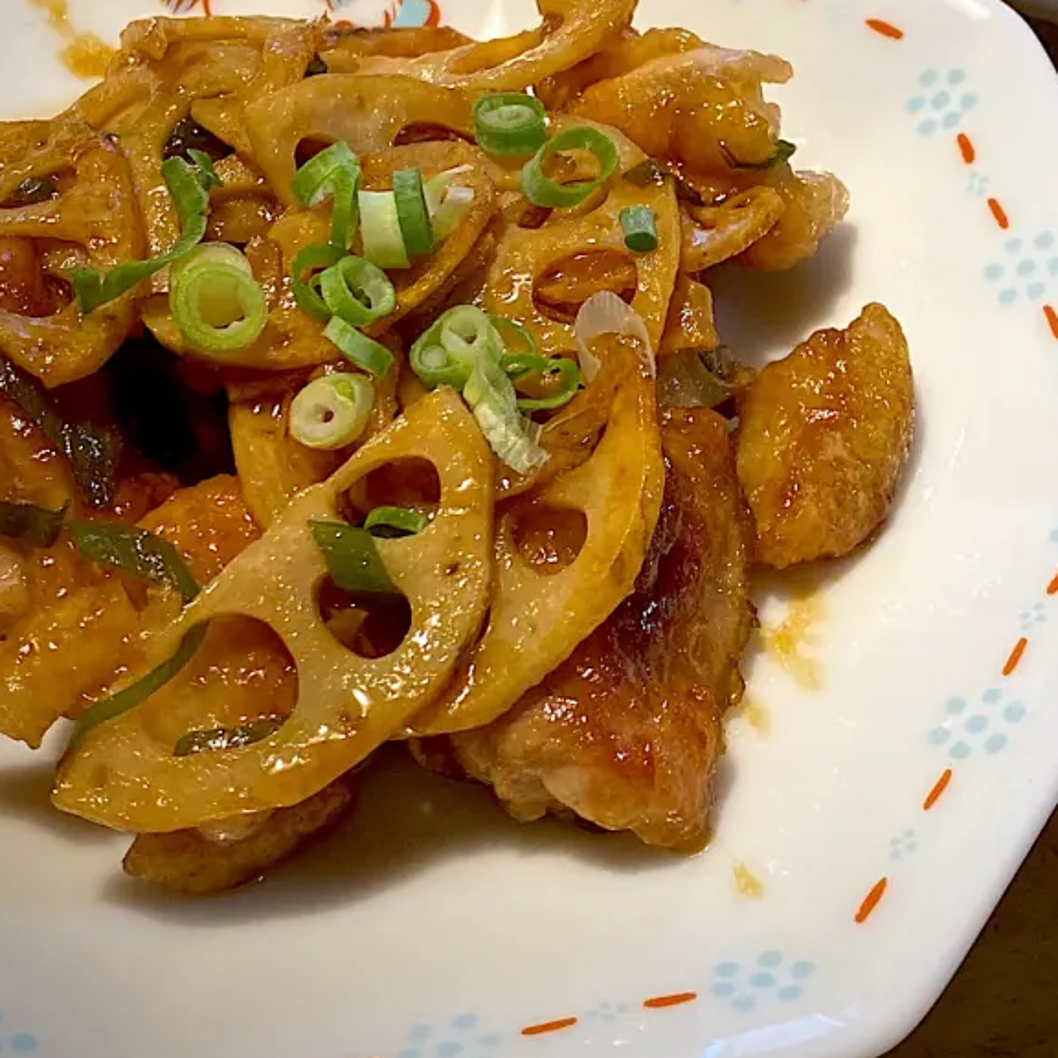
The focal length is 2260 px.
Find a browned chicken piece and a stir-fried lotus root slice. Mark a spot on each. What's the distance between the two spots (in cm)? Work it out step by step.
Browned chicken piece: at (643, 671), depth ≈ 27.6 cm
Stir-fried lotus root slice: at (316, 654), depth ≈ 26.7 cm
Offset across the image ≈ 3.9 cm
Depth offset = 27.6 - 26.7 = 0.9 cm
Total distance = √(offset across the image² + depth offset²) = √(3.9² + 0.9²) = 4.0 cm
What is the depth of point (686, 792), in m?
0.270
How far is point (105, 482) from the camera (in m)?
0.292
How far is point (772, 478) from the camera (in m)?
0.300
